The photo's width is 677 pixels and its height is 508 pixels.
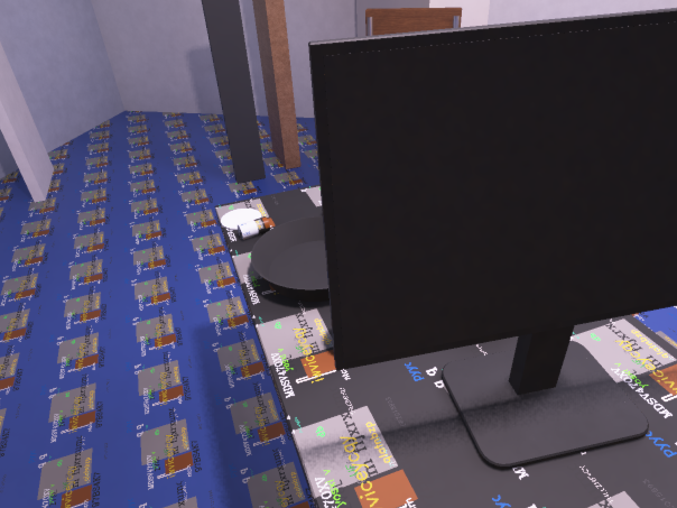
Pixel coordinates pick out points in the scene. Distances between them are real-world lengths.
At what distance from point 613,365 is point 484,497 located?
293 millimetres

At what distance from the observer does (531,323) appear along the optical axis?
0.549 meters

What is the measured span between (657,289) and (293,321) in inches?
19.93

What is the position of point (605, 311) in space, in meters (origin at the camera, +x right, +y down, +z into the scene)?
(0.311, 0.067, 0.563)

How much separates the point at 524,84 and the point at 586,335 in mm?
484

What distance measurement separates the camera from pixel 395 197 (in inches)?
16.72

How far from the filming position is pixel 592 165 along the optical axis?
17.62 inches

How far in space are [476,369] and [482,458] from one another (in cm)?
13.6

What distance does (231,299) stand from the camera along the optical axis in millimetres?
1908

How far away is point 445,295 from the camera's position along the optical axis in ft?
1.637

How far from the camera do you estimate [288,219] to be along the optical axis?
42.35 inches

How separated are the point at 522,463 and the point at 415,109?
1.391 ft

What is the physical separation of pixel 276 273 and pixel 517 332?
1.564 ft

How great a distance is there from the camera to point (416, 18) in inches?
85.98

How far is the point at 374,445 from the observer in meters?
0.596

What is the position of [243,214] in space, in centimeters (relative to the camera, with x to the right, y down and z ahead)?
(-21.0, -8.6, 109.5)

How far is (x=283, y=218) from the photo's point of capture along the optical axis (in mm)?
1081

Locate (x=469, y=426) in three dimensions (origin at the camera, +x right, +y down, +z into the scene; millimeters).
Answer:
(163, 215, 600)

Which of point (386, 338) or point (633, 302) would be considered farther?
point (633, 302)
